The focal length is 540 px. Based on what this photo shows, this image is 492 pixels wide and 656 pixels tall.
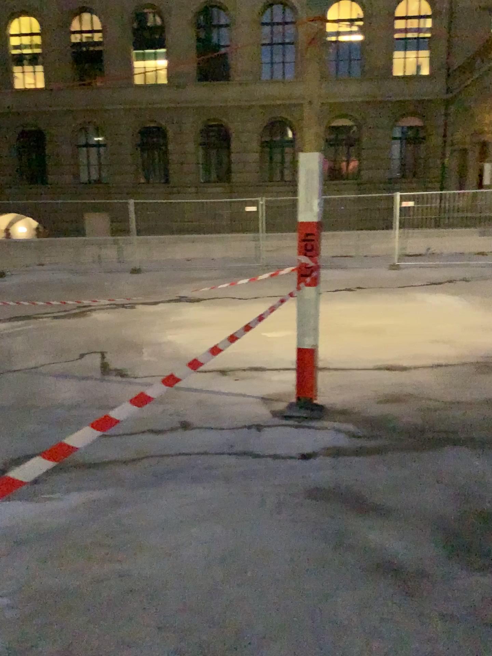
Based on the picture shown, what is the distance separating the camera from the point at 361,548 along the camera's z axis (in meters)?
2.57

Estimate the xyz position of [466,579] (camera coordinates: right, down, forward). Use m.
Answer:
(0.95, 1.11, 2.33)

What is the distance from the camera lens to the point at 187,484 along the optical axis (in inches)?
129

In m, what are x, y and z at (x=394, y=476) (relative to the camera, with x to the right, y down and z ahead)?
(0.89, 0.93, 3.25)

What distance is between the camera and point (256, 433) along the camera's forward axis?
4.00m

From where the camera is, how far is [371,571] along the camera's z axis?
7.89ft

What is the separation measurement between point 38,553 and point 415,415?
2.82m

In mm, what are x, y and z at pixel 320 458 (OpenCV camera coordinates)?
(491, 898, 3543)

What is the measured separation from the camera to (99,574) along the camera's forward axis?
8.12ft

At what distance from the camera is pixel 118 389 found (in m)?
4.90

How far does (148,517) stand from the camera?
9.58 ft

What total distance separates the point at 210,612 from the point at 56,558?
34.0 inches

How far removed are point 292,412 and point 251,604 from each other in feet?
7.07

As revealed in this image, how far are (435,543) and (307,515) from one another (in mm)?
646

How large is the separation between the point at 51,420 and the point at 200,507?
1.90 meters

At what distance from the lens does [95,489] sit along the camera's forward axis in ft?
10.6

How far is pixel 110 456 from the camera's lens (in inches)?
144
